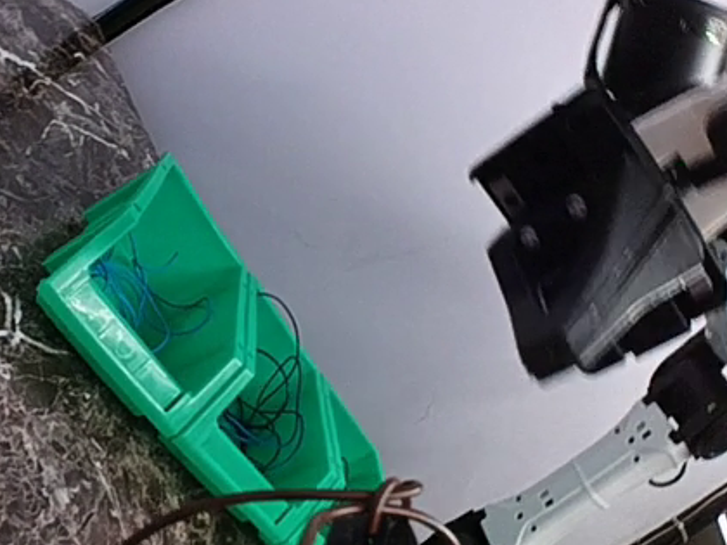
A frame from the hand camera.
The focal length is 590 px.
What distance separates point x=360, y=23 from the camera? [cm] 72.9 centimeters, roughly.
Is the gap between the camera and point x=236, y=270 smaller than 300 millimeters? No.
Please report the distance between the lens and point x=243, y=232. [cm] It's roughly 75.2 centimeters from the lens.
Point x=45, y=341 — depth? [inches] That's 12.0 inches.
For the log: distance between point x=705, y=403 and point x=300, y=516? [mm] ~344 millimeters
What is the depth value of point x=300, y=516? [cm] Roughly 39.7 centimeters from the viewpoint.
